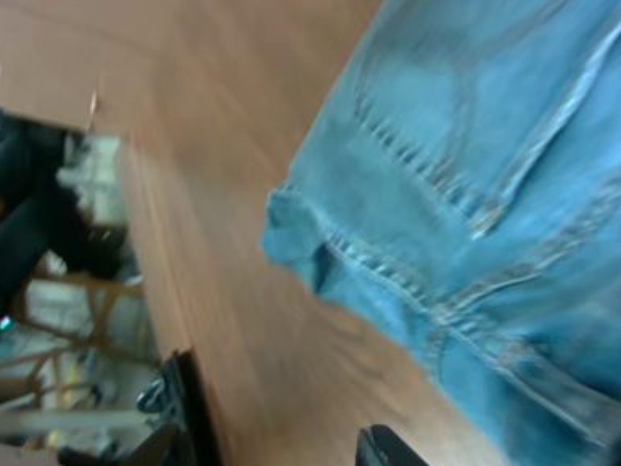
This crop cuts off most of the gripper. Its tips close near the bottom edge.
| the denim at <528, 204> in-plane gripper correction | 4.2 in to the right and 0.1 in up |
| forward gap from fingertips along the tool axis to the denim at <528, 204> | 5.4 in |
